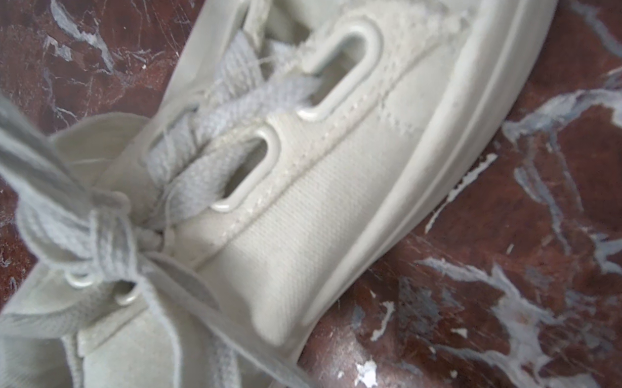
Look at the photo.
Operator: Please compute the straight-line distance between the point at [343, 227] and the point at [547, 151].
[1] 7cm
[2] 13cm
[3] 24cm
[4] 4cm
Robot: [1] 7cm
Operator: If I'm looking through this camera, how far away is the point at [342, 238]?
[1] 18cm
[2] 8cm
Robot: [2] 8cm
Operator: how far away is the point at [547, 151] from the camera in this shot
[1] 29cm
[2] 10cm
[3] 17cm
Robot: [2] 10cm
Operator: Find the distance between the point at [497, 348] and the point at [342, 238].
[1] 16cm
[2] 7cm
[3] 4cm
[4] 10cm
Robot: [2] 7cm
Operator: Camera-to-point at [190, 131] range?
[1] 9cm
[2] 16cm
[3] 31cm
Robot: [1] 9cm
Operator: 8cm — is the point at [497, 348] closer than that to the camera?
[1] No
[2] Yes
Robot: [1] No
